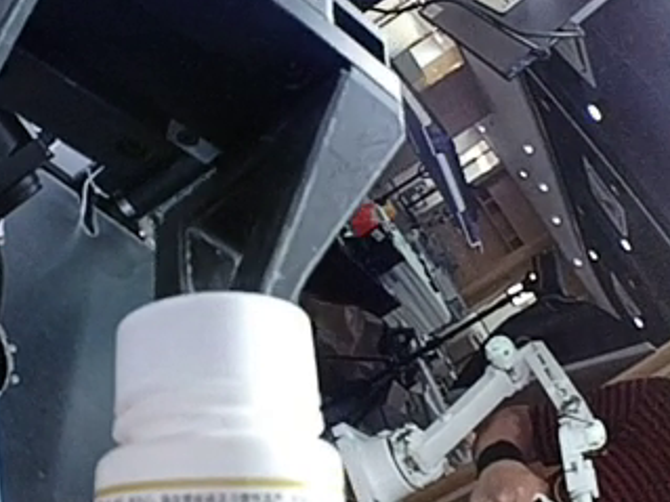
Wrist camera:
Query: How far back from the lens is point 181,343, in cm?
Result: The camera is 9.2 cm from point 181,343.
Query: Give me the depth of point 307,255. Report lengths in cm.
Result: Estimated at 13.4 cm.
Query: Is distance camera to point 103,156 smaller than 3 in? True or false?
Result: False.
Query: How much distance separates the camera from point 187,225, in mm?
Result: Depth: 167 mm.
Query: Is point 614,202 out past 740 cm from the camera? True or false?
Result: False.
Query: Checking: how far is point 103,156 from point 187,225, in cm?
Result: Roughly 2.9 cm.
